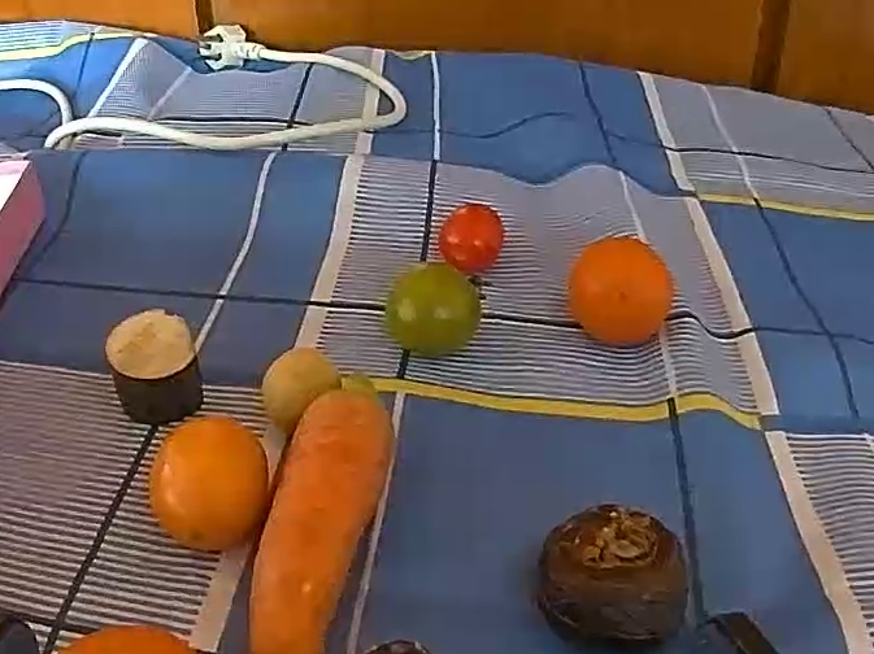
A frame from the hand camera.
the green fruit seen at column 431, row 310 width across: 0.032 metres
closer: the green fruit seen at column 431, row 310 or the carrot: the carrot
